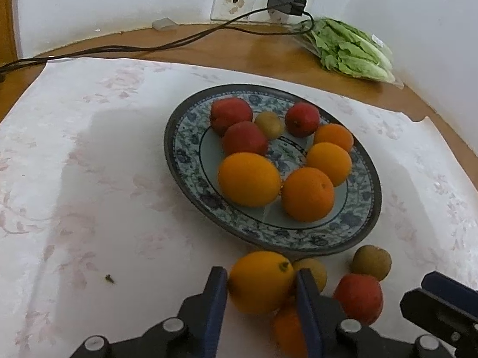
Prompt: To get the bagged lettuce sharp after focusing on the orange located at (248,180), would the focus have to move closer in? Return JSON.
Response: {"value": "no"}

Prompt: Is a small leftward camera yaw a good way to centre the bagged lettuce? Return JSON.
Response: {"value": "no"}

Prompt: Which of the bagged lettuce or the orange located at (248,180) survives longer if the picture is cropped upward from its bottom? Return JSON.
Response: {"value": "the bagged lettuce"}

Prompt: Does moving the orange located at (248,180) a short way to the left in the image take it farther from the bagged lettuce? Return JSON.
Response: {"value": "yes"}

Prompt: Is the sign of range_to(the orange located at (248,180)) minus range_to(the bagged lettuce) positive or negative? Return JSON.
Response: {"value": "negative"}

